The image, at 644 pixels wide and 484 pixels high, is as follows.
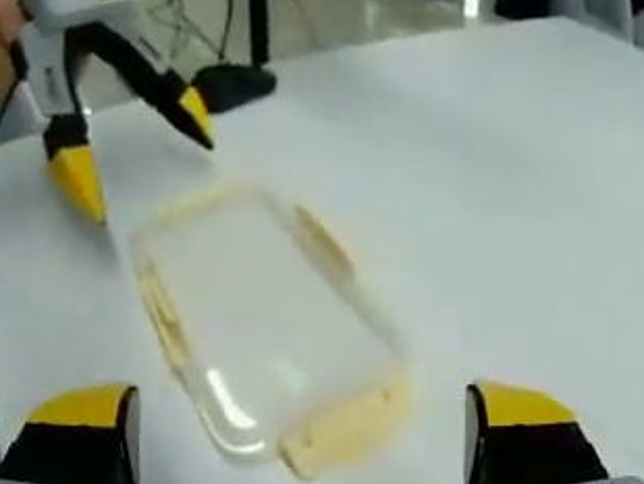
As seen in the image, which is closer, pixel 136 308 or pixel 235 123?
pixel 136 308

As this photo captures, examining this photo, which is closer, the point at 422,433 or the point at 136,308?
the point at 422,433

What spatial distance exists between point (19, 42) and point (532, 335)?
1.171 feet

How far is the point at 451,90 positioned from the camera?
47.4cm

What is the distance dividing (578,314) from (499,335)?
6.1 centimetres

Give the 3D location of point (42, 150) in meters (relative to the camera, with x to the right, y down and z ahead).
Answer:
(-0.270, -0.081, 0.357)

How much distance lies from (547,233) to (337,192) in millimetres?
161

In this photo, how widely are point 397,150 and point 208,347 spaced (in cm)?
23.6

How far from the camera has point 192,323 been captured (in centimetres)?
23.4

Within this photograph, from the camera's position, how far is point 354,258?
27.6cm

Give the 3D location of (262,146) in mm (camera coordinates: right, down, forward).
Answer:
(-51, -82, 369)

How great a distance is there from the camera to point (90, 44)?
0.26 m

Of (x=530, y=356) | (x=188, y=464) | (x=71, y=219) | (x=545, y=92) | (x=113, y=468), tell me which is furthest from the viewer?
(x=545, y=92)

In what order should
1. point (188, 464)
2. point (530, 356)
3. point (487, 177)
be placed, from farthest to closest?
point (487, 177)
point (530, 356)
point (188, 464)

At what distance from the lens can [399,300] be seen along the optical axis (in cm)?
25.2

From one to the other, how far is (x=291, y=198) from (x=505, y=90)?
33.6 centimetres

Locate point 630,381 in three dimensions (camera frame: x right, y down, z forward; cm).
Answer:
(18.0, 8.8, 20.3)

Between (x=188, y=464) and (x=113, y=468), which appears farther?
(x=188, y=464)

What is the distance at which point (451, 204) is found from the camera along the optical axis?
0.32 m

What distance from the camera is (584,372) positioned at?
0.21 metres

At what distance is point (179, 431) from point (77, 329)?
89 millimetres

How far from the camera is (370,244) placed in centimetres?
28.6

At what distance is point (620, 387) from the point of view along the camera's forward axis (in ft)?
0.66
